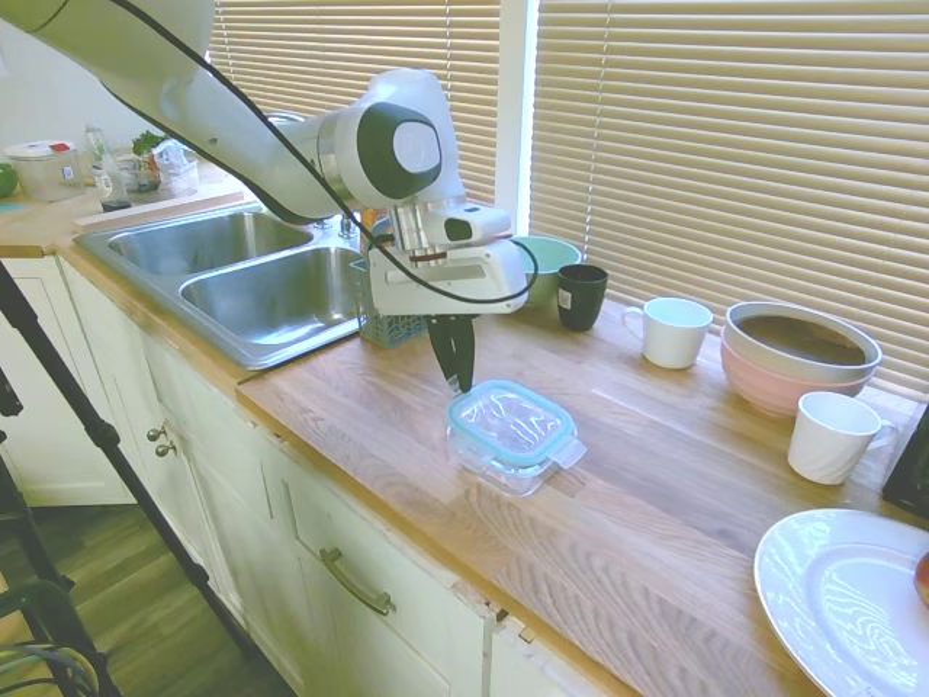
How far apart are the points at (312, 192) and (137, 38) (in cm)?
21.3
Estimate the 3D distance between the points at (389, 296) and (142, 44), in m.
0.38
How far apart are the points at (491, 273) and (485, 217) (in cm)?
5.8
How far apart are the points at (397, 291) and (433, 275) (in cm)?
6.0
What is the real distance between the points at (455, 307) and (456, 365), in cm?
7.5
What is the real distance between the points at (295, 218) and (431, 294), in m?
0.17
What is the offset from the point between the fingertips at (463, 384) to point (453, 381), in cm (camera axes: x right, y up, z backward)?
-1.2, 0.4, 0.7
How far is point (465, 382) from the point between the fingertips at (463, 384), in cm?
1.5
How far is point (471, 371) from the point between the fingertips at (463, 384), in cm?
2.0
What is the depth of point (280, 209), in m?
0.57
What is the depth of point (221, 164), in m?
0.52
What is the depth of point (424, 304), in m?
0.66
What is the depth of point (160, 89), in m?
0.38
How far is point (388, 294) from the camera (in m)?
0.69
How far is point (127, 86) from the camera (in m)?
0.38
